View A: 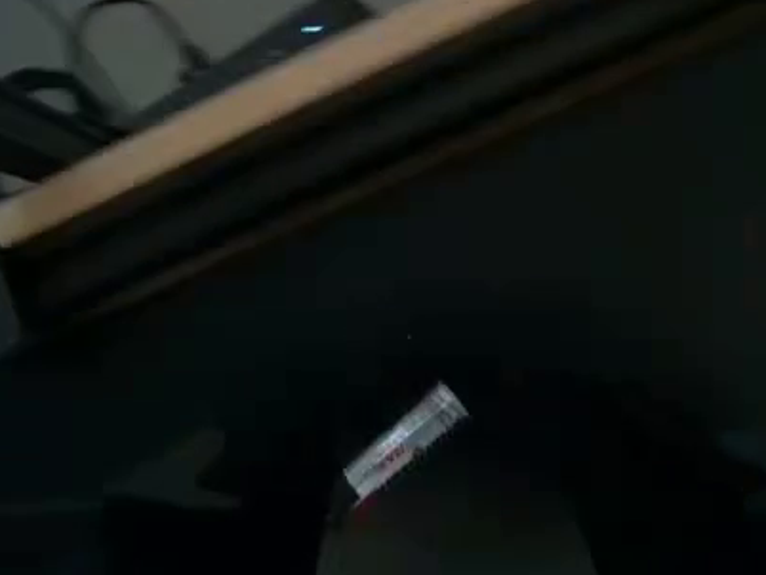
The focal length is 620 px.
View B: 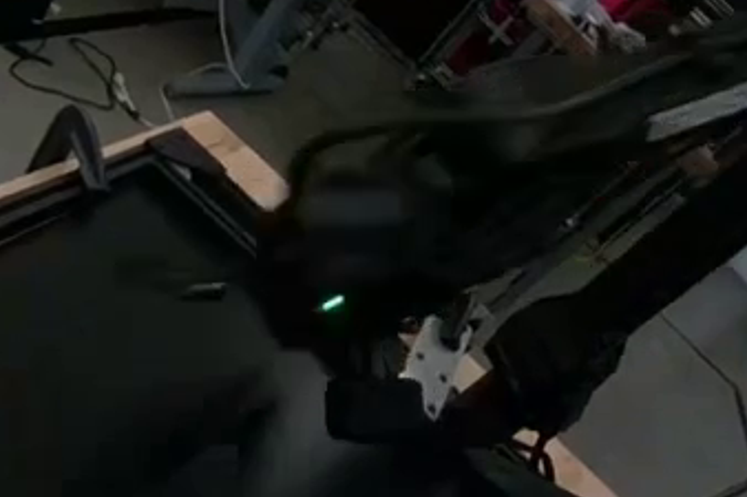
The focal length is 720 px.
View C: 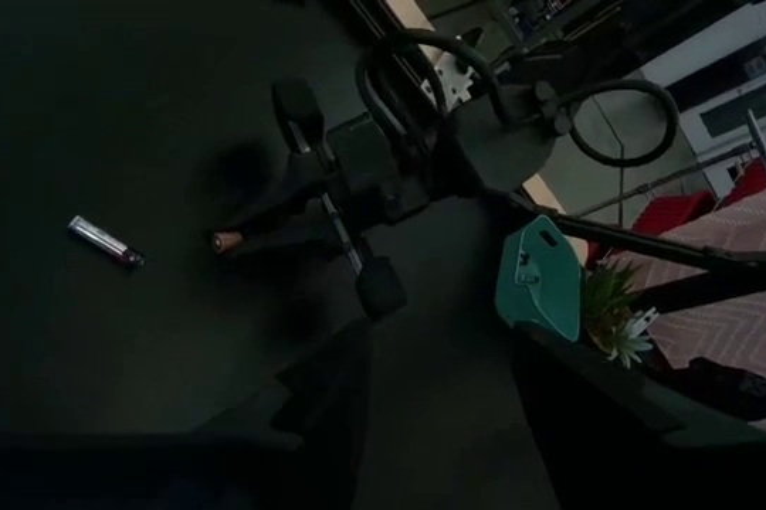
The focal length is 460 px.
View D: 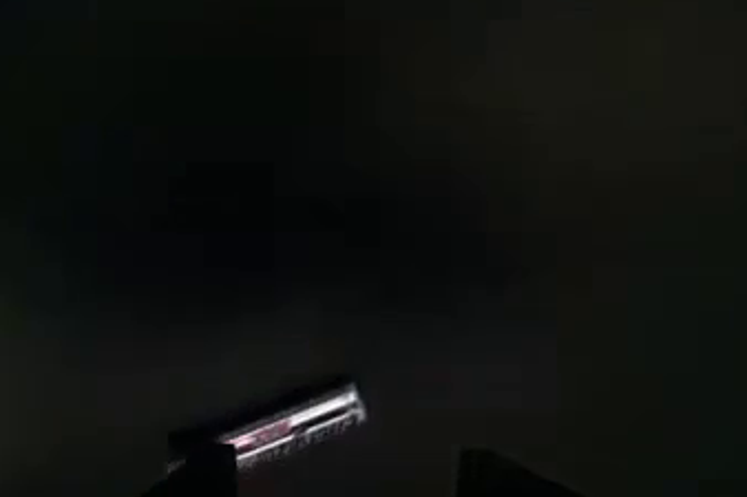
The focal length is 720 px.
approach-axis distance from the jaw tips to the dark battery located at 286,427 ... 5.0 centimeters.
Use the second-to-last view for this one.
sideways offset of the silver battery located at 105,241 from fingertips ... Left: 18.8 centimeters.
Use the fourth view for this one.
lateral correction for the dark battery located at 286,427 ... Left: 0.9 centimeters.
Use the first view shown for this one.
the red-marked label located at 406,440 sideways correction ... Left: 0.4 centimeters.
